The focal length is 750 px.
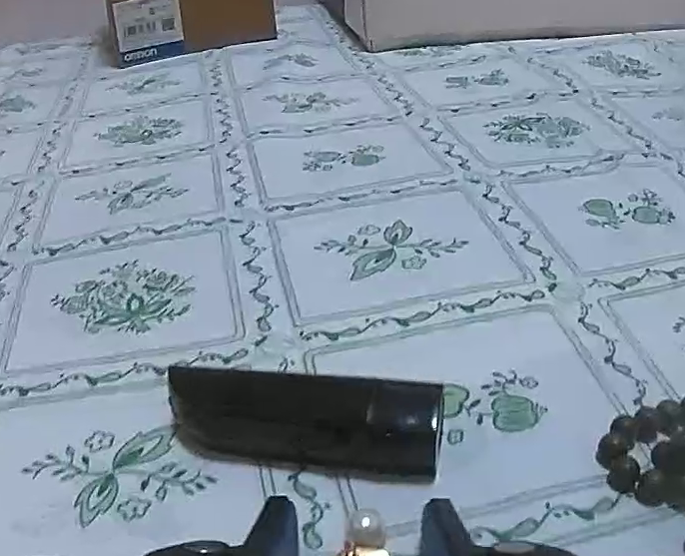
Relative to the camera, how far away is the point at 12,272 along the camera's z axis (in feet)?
0.925

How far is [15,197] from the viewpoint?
13.53 inches

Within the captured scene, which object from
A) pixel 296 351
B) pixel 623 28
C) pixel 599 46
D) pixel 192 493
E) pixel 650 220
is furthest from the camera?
pixel 623 28

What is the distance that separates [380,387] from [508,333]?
0.062m

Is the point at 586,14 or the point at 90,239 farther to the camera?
the point at 586,14

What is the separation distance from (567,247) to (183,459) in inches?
6.34

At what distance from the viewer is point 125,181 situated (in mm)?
349

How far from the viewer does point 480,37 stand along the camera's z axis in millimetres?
511

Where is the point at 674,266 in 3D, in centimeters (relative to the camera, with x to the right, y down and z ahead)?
(12.2, -0.6, 25.6)

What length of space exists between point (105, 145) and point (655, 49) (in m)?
0.369

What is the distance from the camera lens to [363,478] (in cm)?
18.4

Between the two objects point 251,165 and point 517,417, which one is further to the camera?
point 251,165

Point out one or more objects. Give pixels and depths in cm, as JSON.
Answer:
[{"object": "small pearl earring", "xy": [365, 534], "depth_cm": 16.7}, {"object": "tablecloth", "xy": [144, 221], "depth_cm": 30.9}]

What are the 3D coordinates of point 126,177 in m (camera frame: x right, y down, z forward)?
(-0.105, -0.050, 0.353)

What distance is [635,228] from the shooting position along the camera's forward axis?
0.918 feet

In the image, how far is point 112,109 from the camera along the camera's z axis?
443 mm

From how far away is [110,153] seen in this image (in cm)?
38.3

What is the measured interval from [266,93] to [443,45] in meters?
0.152
